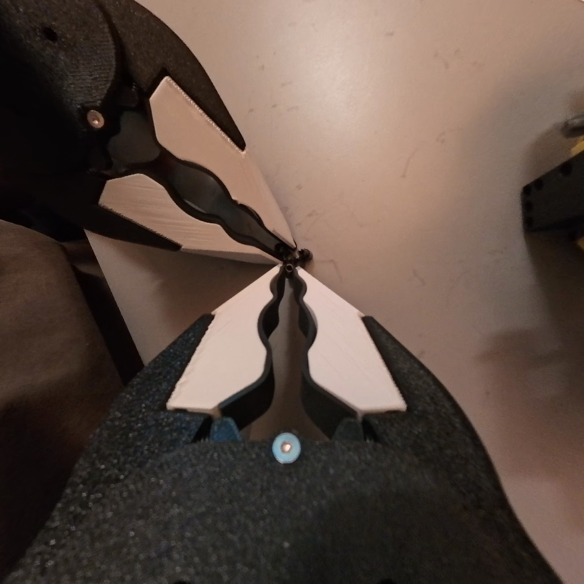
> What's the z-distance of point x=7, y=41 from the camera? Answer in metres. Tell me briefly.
The camera is separated from point x=7, y=41 by 0.084 metres.
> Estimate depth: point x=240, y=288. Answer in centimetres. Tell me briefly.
Relative to the camera, point x=240, y=288 sits at a depth of 18.2 centimetres.
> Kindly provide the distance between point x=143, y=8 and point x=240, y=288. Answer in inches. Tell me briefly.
As the crow flies, point x=143, y=8 to point x=240, y=288 is 5.4 inches.
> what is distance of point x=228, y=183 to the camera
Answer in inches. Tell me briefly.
Measured from the camera, point x=228, y=183 is 5.0 inches away.
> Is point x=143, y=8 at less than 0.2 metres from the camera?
Yes.
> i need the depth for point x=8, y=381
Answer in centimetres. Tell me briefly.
In camera coordinates, point x=8, y=381 has a depth of 14.1 centimetres.
